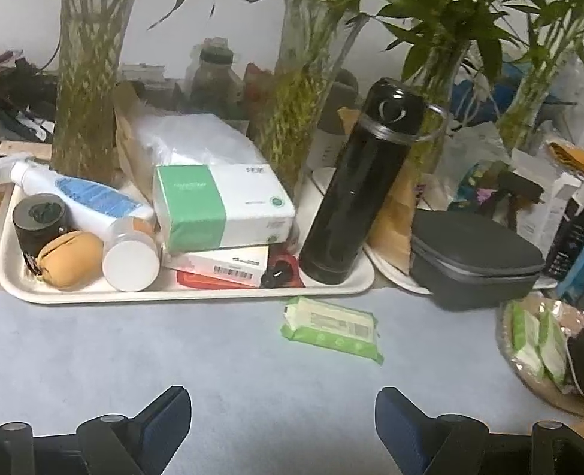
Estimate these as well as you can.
Using depth, how far is the point at (187, 348) from the point at (324, 237), in cm? No need to be exact.
Answer: 20 centimetres
Depth to the point at (280, 378), please. Measure in cm. No need to be exact.
Answer: 39 centimetres
I'm wondering how far the point at (5, 452) is from the point at (253, 414). Measure in cm. No need to be exact.
Answer: 30 centimetres
The point at (547, 103) from the point at (406, 311), distance, in cm? No need to be exact.
Answer: 106 centimetres
camera to the point at (324, 237) distance pls
Measure in cm. No need to be exact.
Answer: 50 centimetres
So which is further, the point at (406, 311) or the point at (253, 414)?
Answer: the point at (406, 311)
